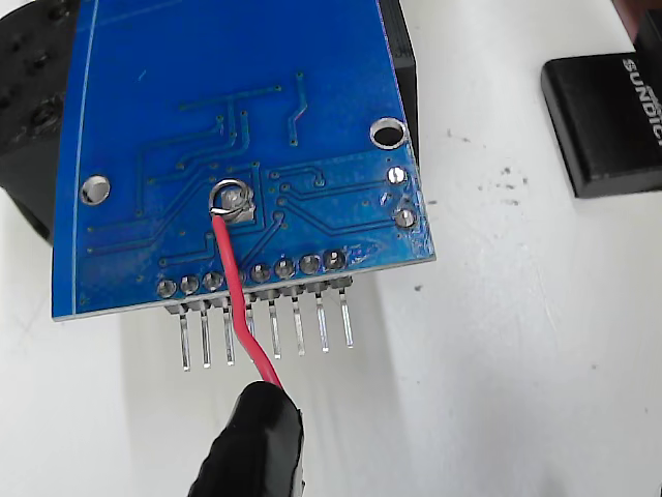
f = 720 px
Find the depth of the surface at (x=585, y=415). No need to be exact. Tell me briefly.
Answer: I'd estimate 20 cm.
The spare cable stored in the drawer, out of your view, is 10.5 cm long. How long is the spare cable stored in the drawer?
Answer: The spare cable is 10.5 cm long.
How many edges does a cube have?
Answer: A cube has 12 edges.
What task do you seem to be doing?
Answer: Placing a wire loop on a circuit board
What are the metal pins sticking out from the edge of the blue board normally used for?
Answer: They are normally used to make electrical connections to other parts.
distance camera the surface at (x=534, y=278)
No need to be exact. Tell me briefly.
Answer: It's 22 cm away.
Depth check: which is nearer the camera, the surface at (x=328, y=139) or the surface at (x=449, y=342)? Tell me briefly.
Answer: Should be the surface at (x=328, y=139).
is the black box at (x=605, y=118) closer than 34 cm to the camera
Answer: Yes.
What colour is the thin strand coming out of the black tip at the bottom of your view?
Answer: Red
